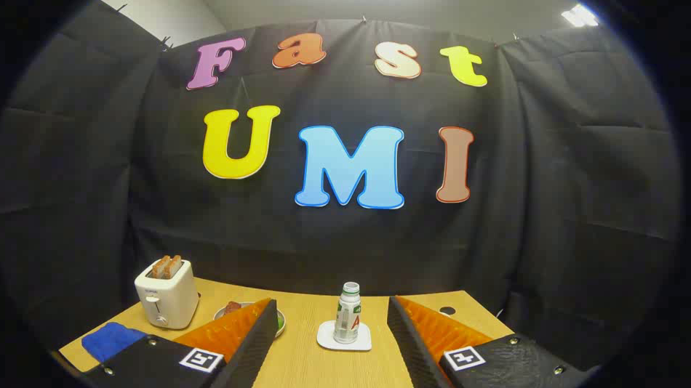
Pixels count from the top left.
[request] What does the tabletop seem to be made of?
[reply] Light wood
[request] ok so the white toaster at pixel (166, 294) and pixel (518, 190), which one is further away from the camera in this shot
[reply] Comparing pixel (518, 190) and the white toaster at pixel (166, 294), the more distant object is pixel (518, 190).
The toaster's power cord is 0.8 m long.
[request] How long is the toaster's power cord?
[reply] The toaster's power cord is 0.8 m long.
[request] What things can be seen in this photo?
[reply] A toaster with bread in it, a blue cloth, a plate partly hidden by a gripper finger, a bottle-shaped can on a white coaster, a table, two gripper fingers, and colourful letters on a dark curtain.
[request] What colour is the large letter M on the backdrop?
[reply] Light blue
[request] Is the white coaster at pixel (341, 344) out past 20 cm from the camera? Answer yes or no.
[reply] Yes
[request] what depth is pixel (154, 267) at
Report lengths in cm. No need to be exact.
[reply] The camera depth at pixel (154, 267) is 47 cm.
